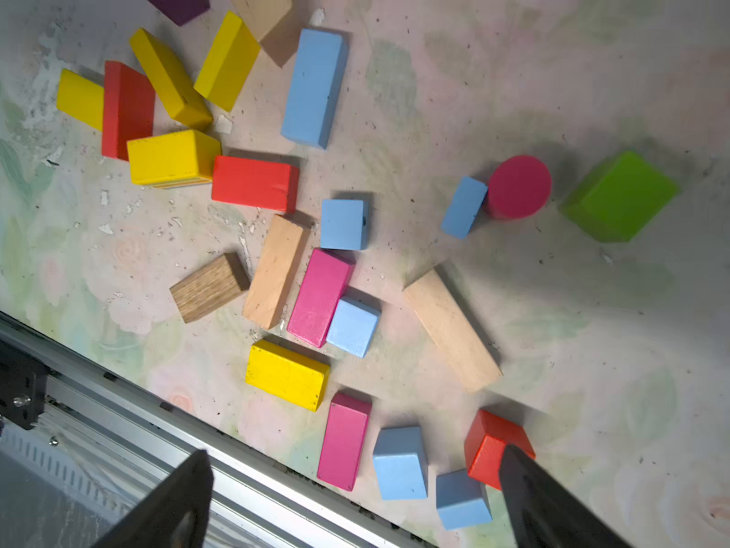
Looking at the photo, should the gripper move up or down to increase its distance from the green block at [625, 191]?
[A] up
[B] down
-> B
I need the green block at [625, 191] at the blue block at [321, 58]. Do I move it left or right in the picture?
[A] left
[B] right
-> A
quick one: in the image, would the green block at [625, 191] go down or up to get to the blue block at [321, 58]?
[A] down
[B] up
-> B
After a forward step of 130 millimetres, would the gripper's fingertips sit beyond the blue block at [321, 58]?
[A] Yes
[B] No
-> B
